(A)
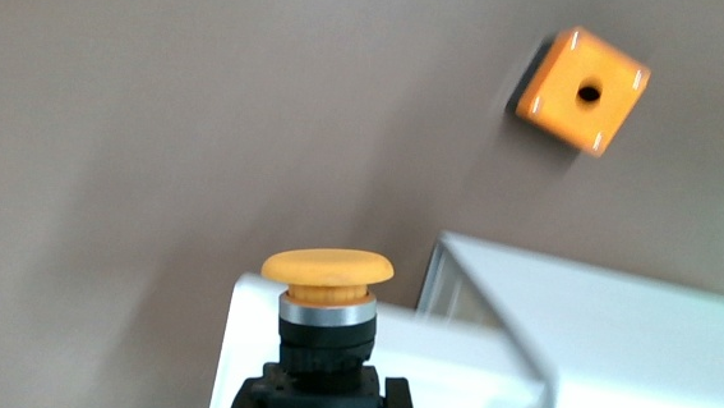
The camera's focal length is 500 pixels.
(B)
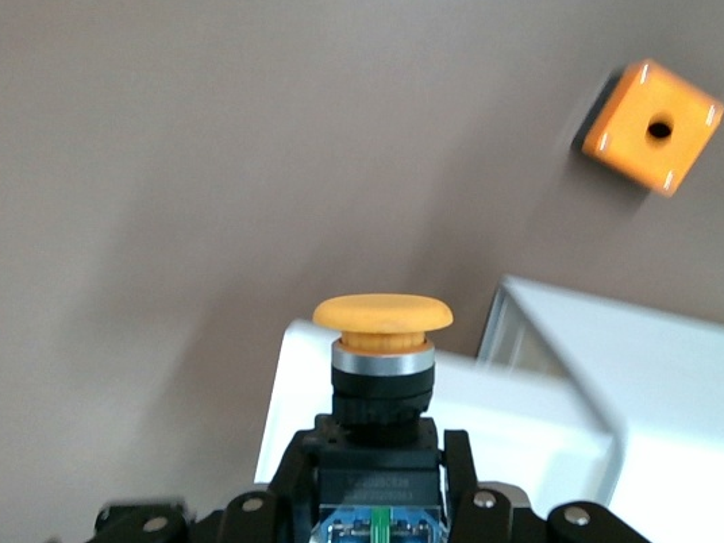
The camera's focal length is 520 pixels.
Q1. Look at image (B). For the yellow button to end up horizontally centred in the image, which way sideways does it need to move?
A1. left

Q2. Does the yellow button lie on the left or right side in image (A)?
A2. right

